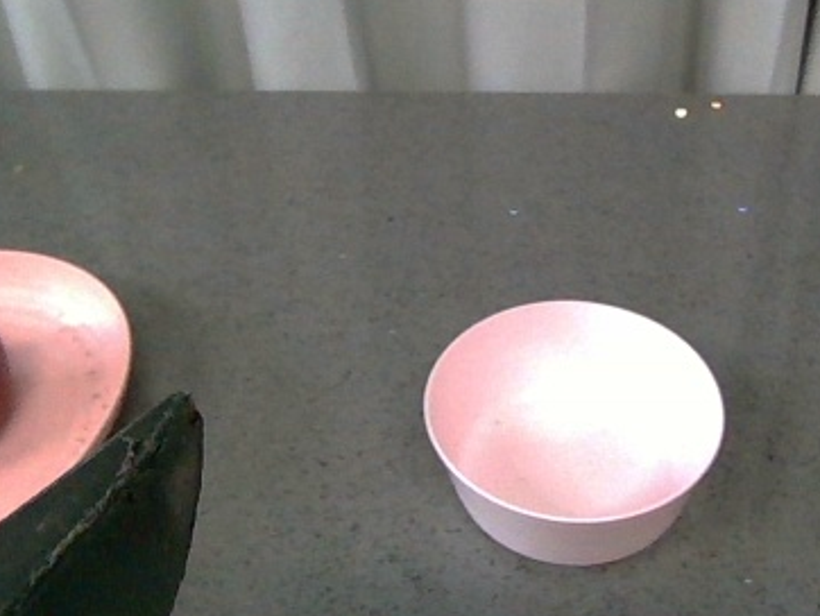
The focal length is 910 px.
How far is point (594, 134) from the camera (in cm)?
67.9
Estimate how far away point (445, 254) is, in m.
0.545
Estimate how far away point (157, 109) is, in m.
0.723
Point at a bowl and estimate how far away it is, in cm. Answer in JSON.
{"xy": [574, 415], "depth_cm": 43.4}
